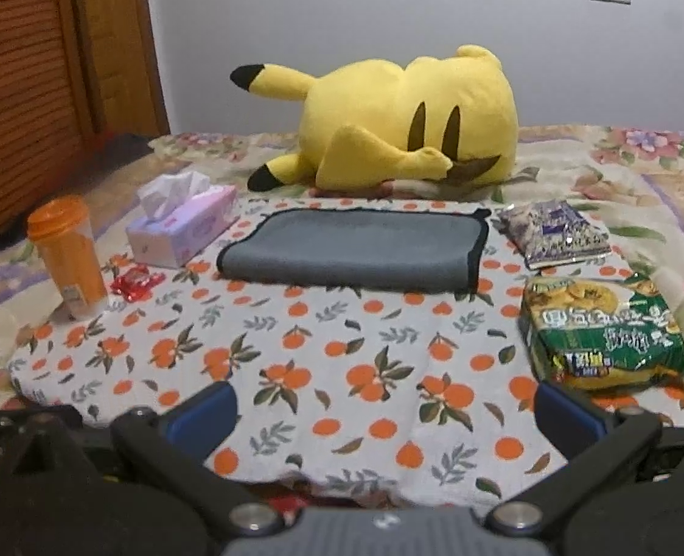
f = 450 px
Given the spot at (321, 167) and the spot at (622, 393), the farther one from the lens is the spot at (321, 167).
Given the spot at (100, 145) and the spot at (451, 390), the farther one from the lens is the spot at (100, 145).
Given the spot at (102, 83) and the spot at (409, 361), the farther one from the lens is the spot at (102, 83).
The spot at (451, 390) lies at a distance from the spot at (218, 10) of about 195.9 cm.
